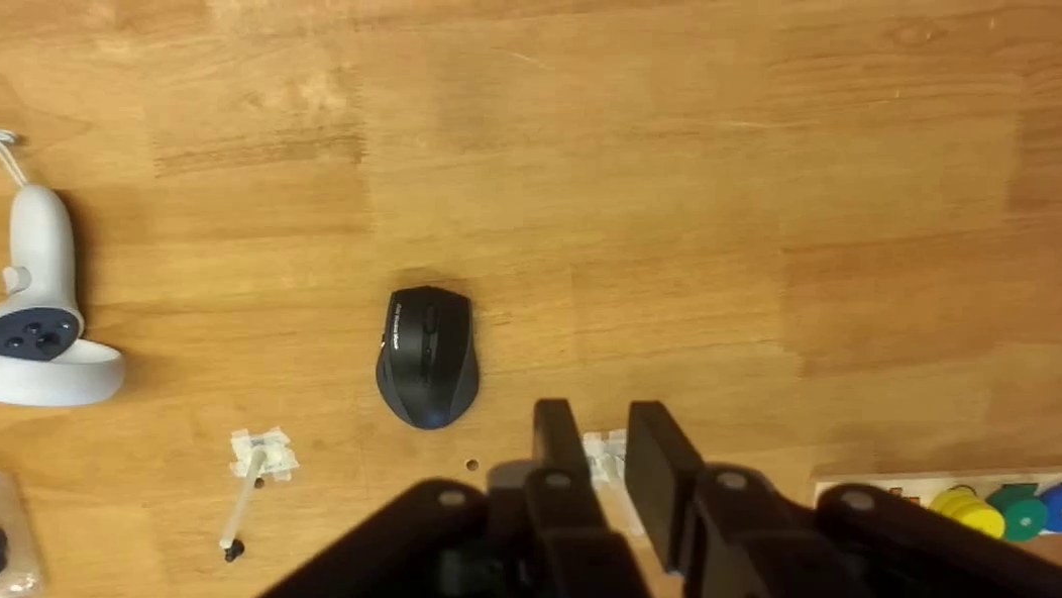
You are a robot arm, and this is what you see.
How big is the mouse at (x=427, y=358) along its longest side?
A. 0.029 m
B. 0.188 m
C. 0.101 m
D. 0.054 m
C. 0.101 m
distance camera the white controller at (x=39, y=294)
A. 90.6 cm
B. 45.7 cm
B. 45.7 cm
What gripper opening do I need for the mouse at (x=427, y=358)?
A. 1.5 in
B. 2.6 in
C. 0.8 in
B. 2.6 in
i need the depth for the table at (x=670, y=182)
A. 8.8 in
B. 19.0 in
B. 19.0 in
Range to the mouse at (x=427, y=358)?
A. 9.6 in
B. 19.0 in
B. 19.0 in
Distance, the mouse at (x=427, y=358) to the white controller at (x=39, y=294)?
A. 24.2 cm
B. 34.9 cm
A. 24.2 cm
